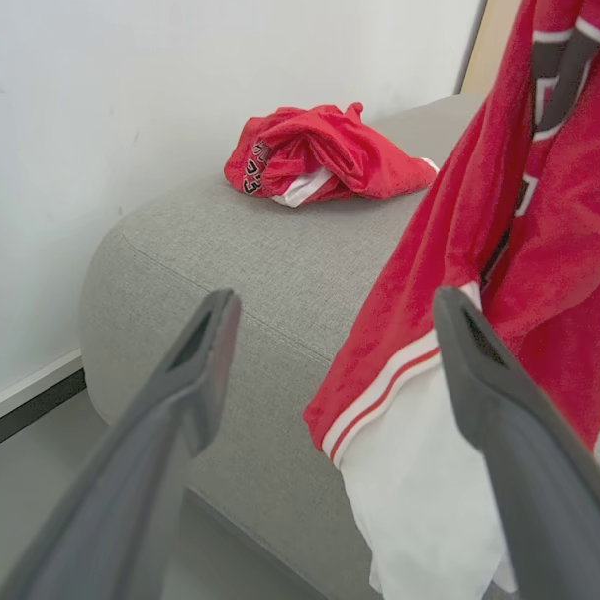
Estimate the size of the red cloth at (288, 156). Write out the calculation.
Actual size ~ 18.1 cm
Opposite edges: (227, 162), (397, 147)
Size in pixels = sqrt((397 - 227)**2 + (162 - 147)**2) = 171 px
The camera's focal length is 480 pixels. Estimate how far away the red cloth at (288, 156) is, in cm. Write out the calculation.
Depth = focal length * actual size / size in pixels = 480 * 18.1 / 171 = 50.8 cm
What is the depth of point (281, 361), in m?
0.377
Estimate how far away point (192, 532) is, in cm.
55.1
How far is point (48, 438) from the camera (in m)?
0.624
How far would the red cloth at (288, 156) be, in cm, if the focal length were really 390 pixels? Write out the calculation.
Depth = focal length * actual size / size in pixels = 390 * 18.1 / 171 = 41.3 cm
